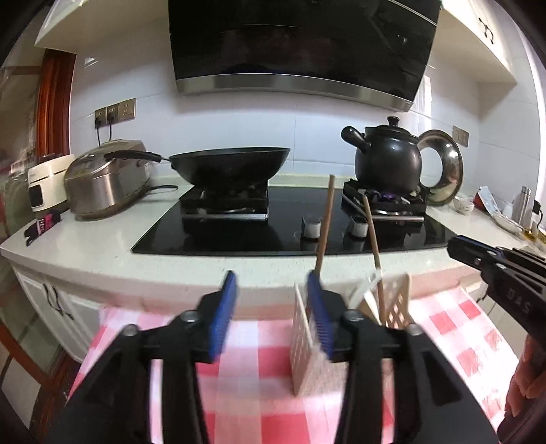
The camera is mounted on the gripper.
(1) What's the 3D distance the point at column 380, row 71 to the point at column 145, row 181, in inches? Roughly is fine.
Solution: 36
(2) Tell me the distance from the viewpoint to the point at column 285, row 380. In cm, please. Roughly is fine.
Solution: 23
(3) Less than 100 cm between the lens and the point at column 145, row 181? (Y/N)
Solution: Y
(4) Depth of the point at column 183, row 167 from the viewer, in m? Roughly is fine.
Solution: 0.42
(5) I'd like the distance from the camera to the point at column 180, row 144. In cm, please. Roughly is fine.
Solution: 74
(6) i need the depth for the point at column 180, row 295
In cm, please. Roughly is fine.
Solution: 28
